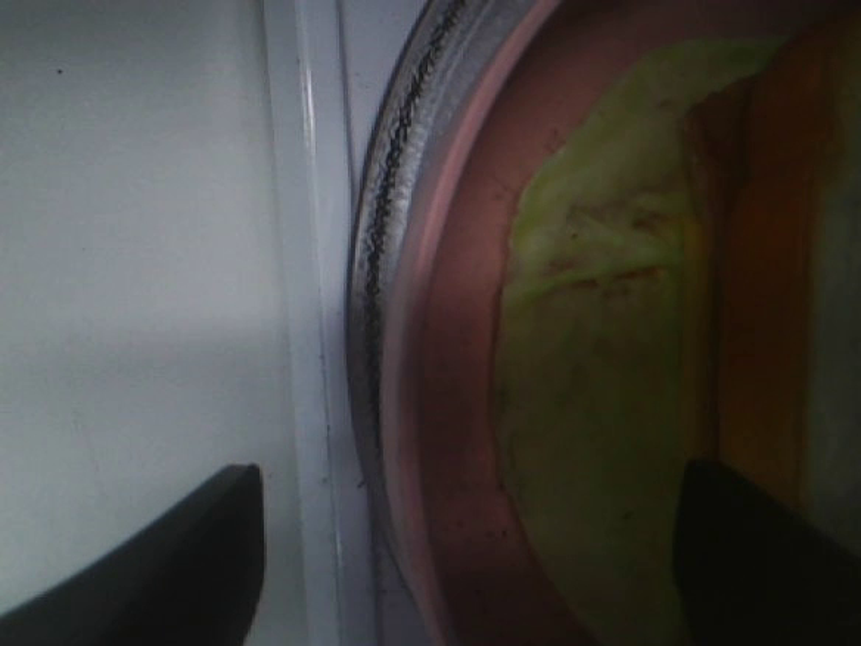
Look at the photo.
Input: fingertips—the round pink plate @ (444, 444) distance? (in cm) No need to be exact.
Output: 3
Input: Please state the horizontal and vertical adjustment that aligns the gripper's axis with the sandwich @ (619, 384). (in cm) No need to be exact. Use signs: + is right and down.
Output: 3, 0
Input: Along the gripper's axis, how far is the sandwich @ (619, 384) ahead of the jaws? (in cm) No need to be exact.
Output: 4
